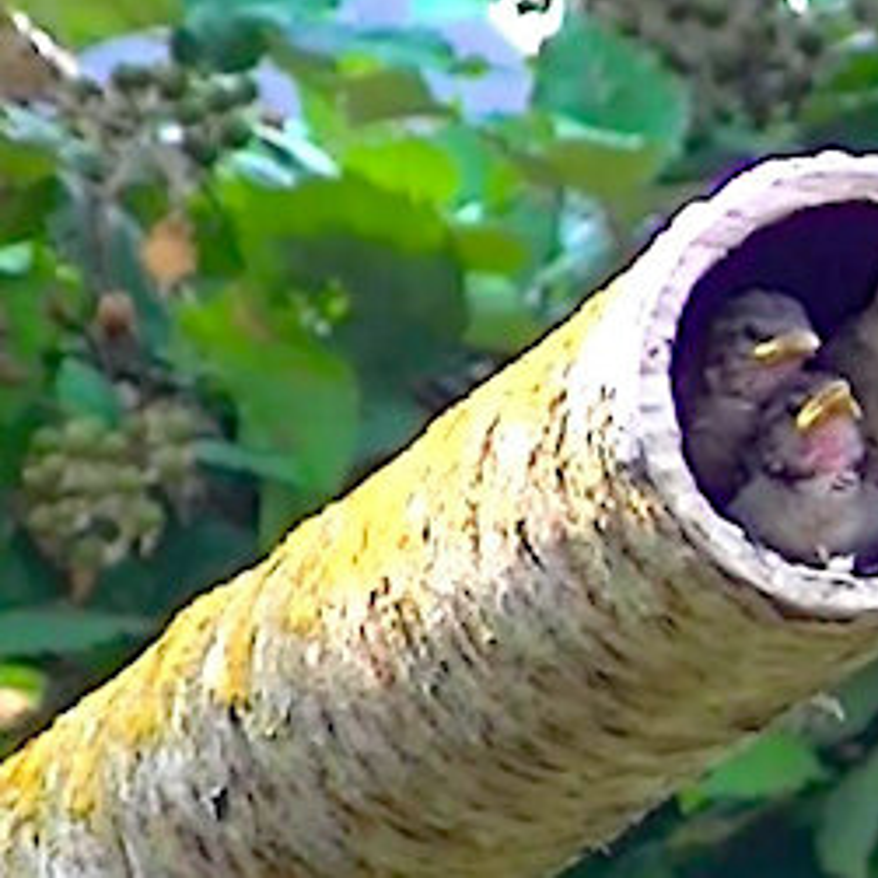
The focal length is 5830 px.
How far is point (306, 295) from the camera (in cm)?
188.9
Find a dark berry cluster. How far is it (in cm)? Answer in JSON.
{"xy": [155, 120], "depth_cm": 184.8}
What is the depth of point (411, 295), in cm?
188.7
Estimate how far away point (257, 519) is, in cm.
189.7
